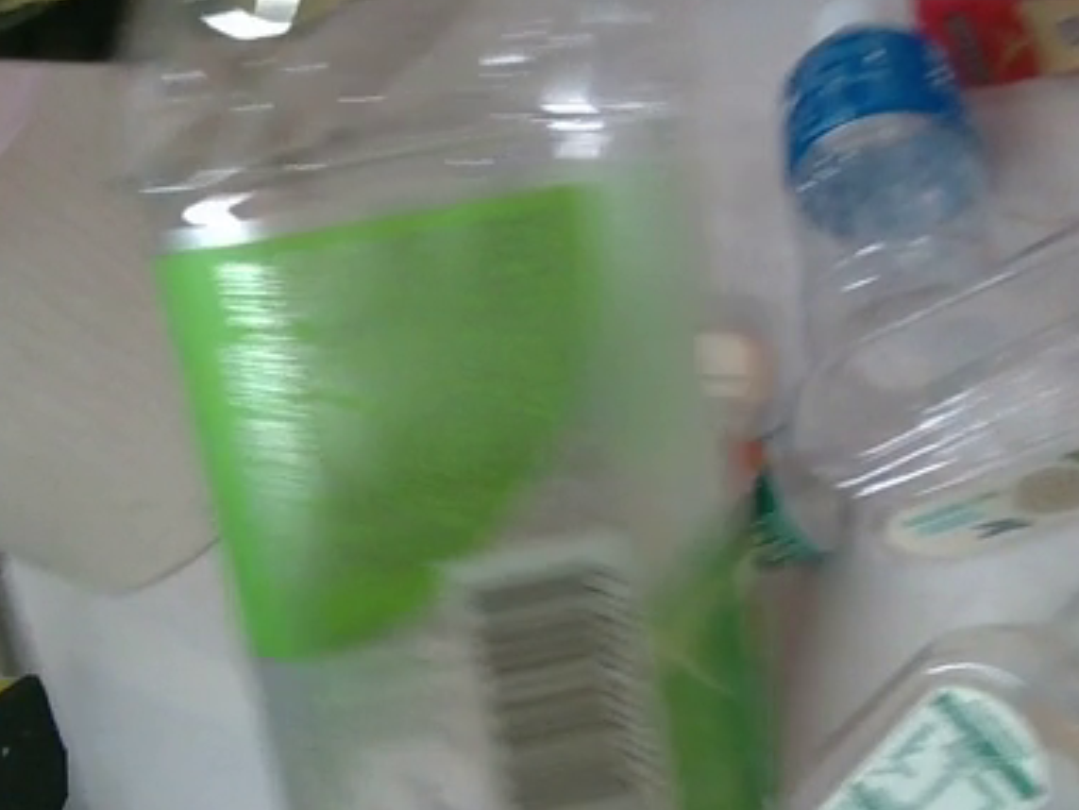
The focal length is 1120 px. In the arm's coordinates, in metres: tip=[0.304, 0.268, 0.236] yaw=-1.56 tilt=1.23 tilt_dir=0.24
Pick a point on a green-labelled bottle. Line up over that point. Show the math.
Green-labelled bottle: pixel (434, 426)
Where the gripper would land: (721, 807)
Error right in the image ≈ -0.007 m
Error up in the image ≈ 0.025 m
Image right, in the arm's axes = (cos(yaw), sin(yaw)) = (cos(-1.56), sin(-1.56)) = (0.011, -1.000)
Image up, in the arm's axes = (-sin(yaw), cos(yaw)) = (1.000, 0.011)
Move = error right × image right + error up × image up = -0.007 × (0.011, -1.000) + 0.025 × (1.000, 0.011) = (0.025, 0.007) m
Goal = tip + move = (0.304, 0.268) + (0.025, 0.007) = (0.329, 0.275) m
Distance to move = √(0.025² + 0.007²) = 0.026 m
Lined up before moving (within 0.02 m)? 0.026 ≥ 0.02, so no
